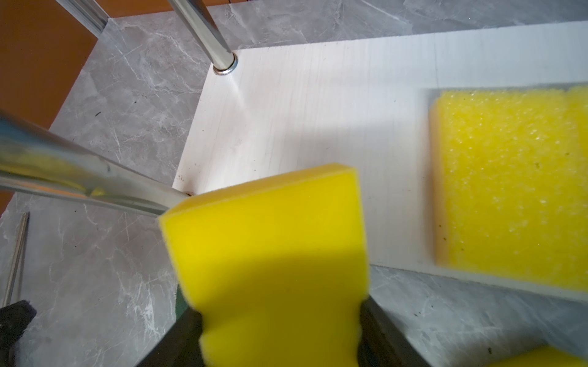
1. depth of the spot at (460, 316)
17.6 cm
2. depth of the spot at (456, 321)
17.5 cm
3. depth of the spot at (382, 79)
18.8 cm
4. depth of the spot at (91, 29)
46.1 cm
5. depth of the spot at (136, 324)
23.5 cm
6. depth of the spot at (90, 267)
27.2 cm
